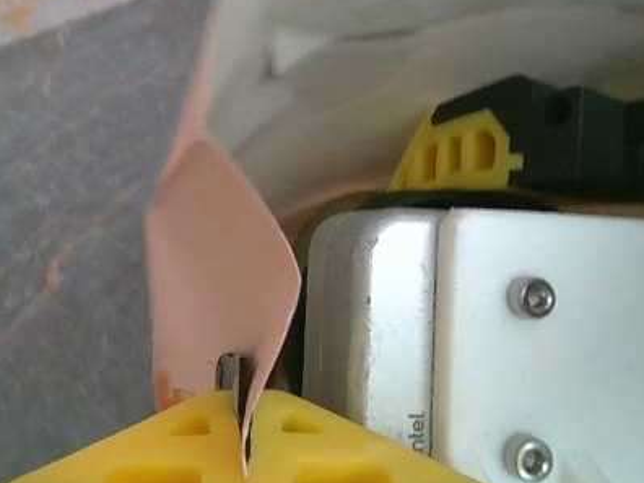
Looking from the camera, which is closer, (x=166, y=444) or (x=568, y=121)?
(x=166, y=444)

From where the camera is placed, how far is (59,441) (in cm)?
33.3

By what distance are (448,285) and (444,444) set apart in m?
0.020

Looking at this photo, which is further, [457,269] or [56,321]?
[56,321]

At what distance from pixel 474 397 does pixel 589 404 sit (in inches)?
0.62

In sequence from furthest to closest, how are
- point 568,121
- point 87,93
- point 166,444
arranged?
1. point 87,93
2. point 568,121
3. point 166,444

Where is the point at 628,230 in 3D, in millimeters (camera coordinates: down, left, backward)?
(-2, -42, -94)

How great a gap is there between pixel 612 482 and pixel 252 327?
5.0cm

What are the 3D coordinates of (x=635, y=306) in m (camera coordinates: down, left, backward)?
(0.008, -0.042, -0.093)

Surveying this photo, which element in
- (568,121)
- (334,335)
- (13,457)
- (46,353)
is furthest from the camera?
(46,353)

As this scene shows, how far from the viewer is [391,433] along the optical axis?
0.086m

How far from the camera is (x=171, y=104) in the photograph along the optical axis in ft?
1.640

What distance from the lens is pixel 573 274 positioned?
0.091 m

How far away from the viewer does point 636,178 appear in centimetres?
13.6

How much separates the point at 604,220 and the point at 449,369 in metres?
0.031

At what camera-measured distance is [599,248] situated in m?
0.092

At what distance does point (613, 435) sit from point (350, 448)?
0.037 metres

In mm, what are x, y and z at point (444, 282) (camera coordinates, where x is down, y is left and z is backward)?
(5, -16, -88)

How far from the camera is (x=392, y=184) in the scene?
0.191m

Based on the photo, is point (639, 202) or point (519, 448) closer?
point (519, 448)

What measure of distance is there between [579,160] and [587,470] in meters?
0.066

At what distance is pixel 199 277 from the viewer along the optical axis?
102 mm

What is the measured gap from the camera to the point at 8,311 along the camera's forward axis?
0.379 m
